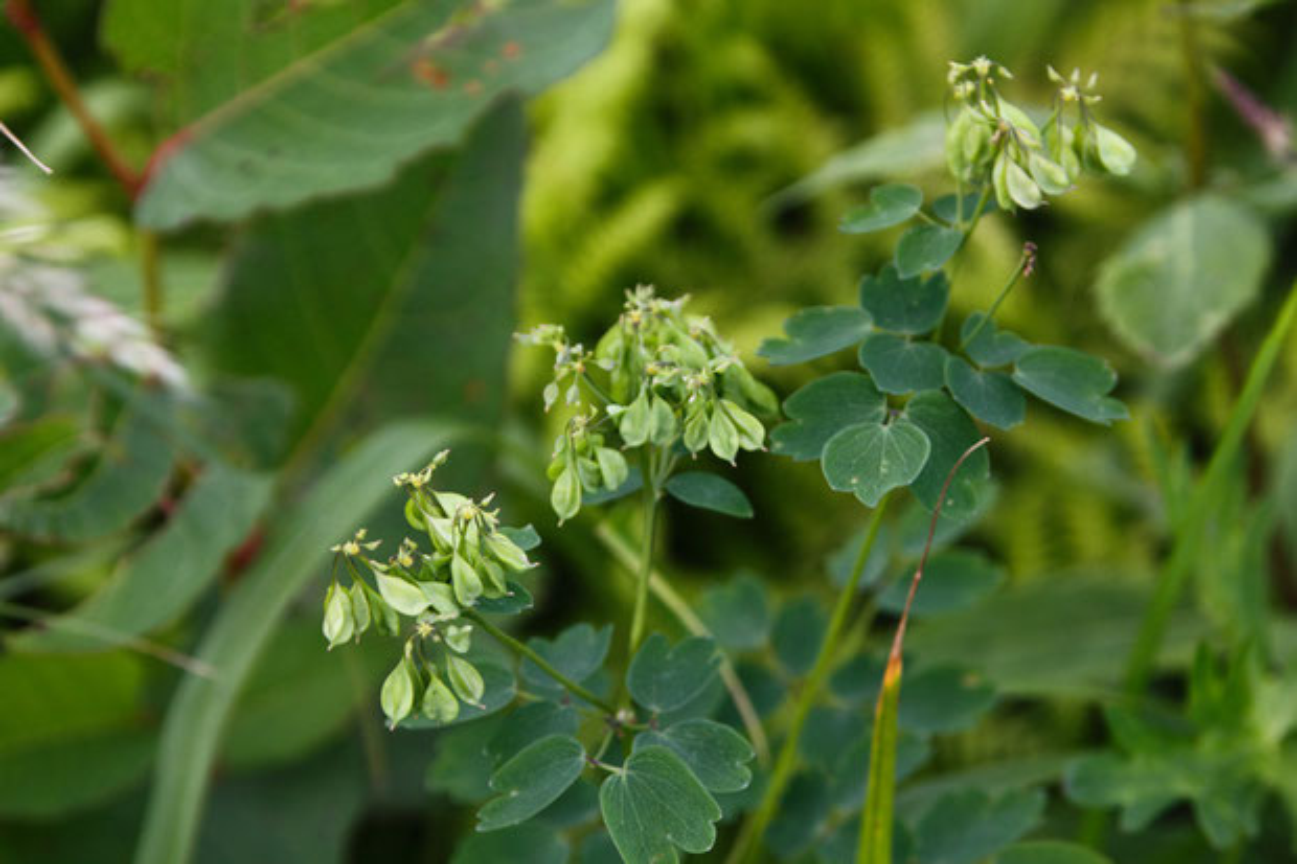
- the light green leaf at (1185, 277) span across: 2.9 cm
- breadth of the broad green leaf at (396, 296): 6.6 cm
- the flower cluster at (425, 595)/the broad green leaf at (396, 296) closer to camera: the flower cluster
